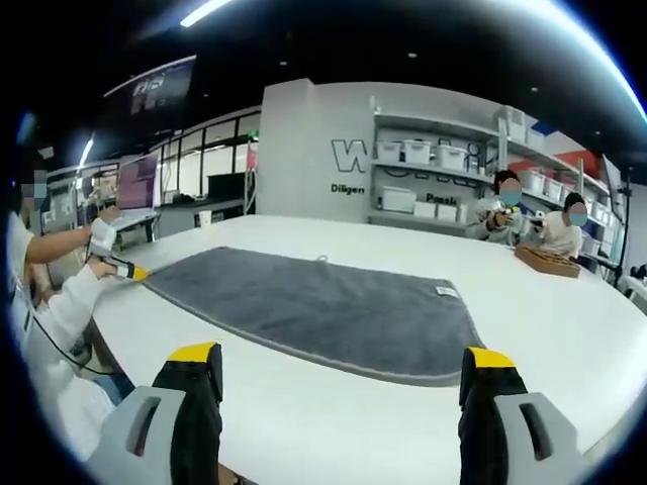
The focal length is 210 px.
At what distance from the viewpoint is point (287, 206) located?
9.700 feet

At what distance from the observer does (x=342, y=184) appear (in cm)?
281.0

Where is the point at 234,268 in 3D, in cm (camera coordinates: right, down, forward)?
(-25.6, 4.0, 49.4)

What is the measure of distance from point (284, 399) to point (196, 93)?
4299mm

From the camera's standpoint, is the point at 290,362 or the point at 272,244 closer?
the point at 290,362

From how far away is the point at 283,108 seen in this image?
250.3cm

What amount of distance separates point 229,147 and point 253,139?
0.609 m

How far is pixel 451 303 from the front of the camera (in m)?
0.381

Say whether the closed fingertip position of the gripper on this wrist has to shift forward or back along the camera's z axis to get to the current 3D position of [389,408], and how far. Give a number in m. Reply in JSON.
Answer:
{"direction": "forward", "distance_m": 0.050}

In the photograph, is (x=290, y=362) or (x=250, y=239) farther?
(x=250, y=239)

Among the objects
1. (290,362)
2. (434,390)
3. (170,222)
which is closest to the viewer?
(434,390)

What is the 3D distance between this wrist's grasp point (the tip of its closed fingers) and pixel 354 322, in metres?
0.205

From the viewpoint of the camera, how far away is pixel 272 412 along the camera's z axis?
0.541 feet

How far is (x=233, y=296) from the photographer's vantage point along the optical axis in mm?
370

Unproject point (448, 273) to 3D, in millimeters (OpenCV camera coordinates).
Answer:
(325, 61, 559)

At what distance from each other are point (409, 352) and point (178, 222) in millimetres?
2742

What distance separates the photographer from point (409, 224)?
8.736ft

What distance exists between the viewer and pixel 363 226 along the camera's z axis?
45.39 inches

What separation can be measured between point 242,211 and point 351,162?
1.741m

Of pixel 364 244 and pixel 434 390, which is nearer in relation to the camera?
pixel 434 390

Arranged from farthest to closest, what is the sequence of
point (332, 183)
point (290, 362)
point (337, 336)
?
point (332, 183) → point (337, 336) → point (290, 362)

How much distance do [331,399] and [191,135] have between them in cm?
565.0

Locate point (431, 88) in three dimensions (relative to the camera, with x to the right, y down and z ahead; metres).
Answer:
(1.320, -2.281, 2.100)

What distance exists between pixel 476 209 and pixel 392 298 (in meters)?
1.386

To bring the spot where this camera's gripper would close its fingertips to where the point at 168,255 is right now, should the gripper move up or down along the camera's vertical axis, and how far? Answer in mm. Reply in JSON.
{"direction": "up", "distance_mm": 46}

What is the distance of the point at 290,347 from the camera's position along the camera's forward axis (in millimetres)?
263

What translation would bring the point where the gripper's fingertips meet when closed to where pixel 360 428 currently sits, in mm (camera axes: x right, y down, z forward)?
(12, 116, 26)
